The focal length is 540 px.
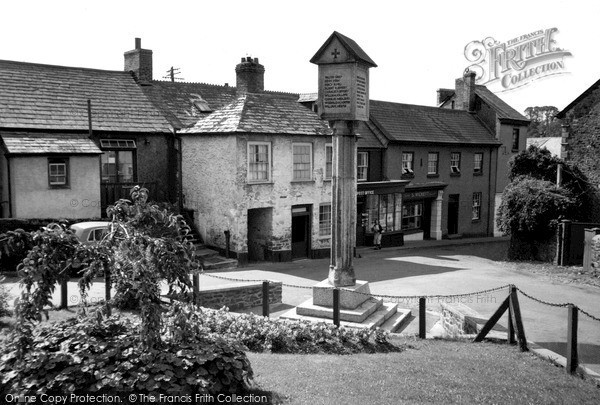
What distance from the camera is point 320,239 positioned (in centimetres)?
2550

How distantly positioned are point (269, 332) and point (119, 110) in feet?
58.1

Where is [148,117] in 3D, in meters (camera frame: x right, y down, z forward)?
(-6.97, -3.91, 24.92)

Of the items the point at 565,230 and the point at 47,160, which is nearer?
the point at 47,160

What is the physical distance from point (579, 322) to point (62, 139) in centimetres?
1873

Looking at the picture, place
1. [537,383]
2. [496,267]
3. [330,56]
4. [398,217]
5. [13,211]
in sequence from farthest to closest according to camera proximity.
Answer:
1. [398,217]
2. [496,267]
3. [13,211]
4. [330,56]
5. [537,383]

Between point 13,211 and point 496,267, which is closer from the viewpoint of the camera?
point 13,211

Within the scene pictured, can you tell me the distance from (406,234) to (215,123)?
15.2m

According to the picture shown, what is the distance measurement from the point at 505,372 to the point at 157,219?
588 centimetres

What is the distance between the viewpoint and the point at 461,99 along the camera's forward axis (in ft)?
137

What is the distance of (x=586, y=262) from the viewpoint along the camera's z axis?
22.5m

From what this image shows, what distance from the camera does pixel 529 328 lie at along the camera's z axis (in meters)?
13.3

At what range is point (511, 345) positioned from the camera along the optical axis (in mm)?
10711

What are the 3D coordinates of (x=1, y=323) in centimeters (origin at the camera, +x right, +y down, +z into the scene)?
(-587, 238, 1066)

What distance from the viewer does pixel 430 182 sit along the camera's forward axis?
34531mm

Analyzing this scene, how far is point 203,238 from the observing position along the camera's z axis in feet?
79.6

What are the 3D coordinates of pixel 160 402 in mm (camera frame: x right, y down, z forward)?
(-1620, 2322, 6289)

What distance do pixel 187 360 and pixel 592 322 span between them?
11.4 meters

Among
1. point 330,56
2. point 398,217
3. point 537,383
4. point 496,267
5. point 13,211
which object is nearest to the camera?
point 537,383

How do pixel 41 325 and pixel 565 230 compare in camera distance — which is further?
pixel 565 230

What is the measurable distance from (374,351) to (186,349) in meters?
4.22

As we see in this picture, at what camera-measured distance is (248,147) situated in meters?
22.6

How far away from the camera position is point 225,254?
75.2ft
